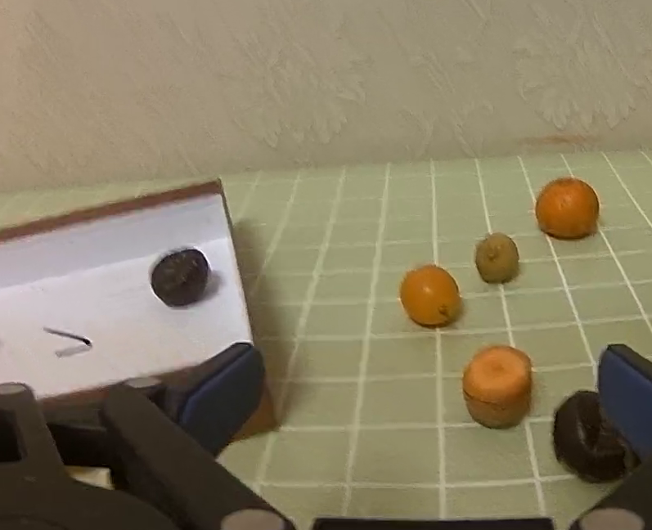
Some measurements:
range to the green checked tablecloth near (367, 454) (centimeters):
25.2
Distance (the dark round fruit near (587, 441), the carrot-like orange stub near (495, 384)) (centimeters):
4.6
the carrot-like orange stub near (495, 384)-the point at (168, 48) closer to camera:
carrot-like orange stub near (495, 384)
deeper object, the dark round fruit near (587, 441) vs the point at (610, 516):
dark round fruit near (587, 441)
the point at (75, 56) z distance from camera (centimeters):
55.0
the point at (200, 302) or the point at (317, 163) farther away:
point at (317, 163)
